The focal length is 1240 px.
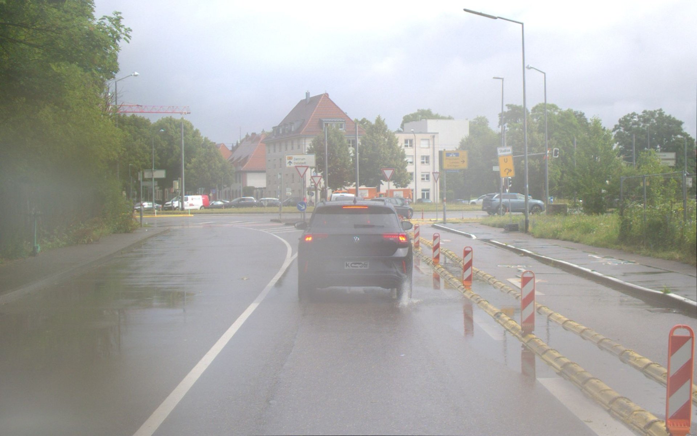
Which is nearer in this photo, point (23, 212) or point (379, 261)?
point (379, 261)

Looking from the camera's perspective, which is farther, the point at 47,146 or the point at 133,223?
the point at 133,223

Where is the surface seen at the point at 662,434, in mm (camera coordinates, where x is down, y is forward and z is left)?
(1331, 7552, -1918)

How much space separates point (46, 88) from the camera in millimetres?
21108

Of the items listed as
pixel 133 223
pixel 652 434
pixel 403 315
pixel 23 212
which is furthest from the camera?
pixel 133 223

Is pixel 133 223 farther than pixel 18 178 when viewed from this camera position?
Yes

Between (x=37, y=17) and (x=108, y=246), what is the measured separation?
75.5ft

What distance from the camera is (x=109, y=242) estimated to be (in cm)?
4672

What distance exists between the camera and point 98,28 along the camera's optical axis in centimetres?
2181

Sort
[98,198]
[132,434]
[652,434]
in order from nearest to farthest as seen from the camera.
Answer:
[652,434], [132,434], [98,198]

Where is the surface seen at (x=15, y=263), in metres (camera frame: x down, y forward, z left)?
(1.24, 31.29, 8.32)

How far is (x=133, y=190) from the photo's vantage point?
59520 mm

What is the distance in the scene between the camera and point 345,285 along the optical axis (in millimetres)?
18210

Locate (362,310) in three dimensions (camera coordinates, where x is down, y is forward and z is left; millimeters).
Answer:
(1409, 18187, -244)

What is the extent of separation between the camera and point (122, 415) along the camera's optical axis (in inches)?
368

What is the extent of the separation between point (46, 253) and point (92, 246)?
980 cm

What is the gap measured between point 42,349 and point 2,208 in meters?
4.96

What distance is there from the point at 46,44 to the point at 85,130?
433cm

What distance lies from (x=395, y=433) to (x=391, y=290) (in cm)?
961

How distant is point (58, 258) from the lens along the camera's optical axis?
34774 millimetres

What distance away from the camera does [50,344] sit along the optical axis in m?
34.7

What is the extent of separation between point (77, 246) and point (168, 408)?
32019 millimetres

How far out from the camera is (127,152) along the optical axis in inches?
1291
